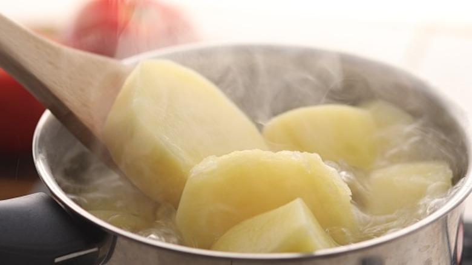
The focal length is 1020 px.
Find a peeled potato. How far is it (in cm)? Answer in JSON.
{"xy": [261, 193], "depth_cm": 38.0}
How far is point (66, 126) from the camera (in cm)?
44.1
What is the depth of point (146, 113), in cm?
41.7
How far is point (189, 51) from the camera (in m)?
0.499
